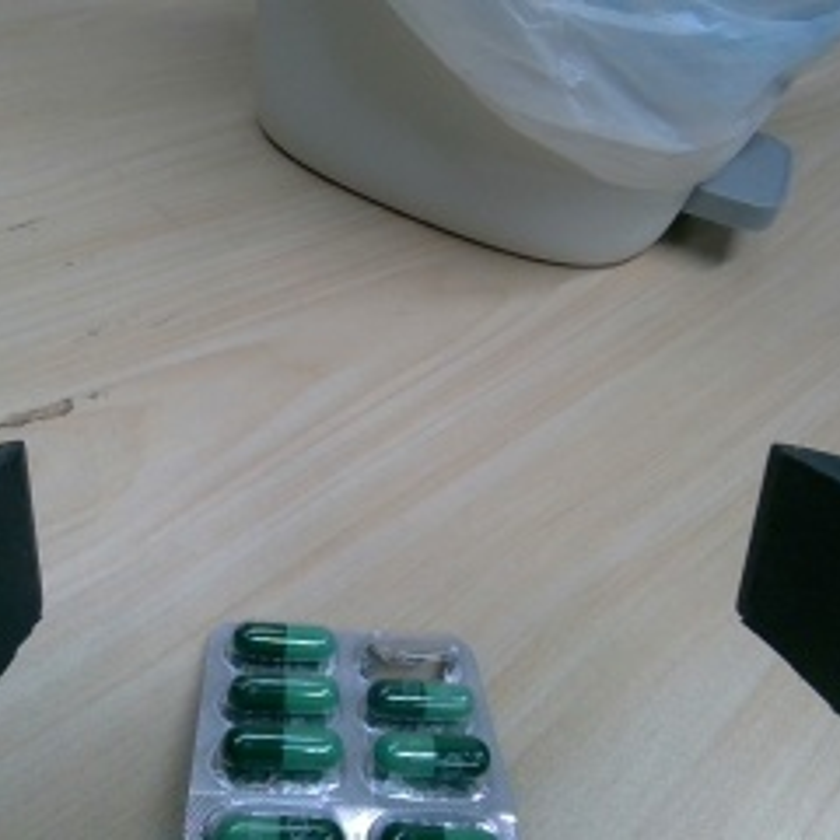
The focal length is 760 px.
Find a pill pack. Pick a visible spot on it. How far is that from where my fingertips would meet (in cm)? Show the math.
Where the fingertips would meet: pixel (386, 471), depth ≈ 11.4 cm
Pill pack: pixel (344, 740), depth ≈ 14.3 cm
Ahead = object depth − fingertip depth = 14.3 − 11.4 = 2.9 cm
Right of the fingertips ≈ -0.5 cm
Down from the fingertips ≈ 5.3 cm
Straight-line distance = √(ahead² + right² + down²) = √(2.9² + (-0.5)² + 5.3²) = 6.1 cm
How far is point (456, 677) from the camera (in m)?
0.160
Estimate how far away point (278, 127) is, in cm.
29.1
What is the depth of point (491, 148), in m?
0.245
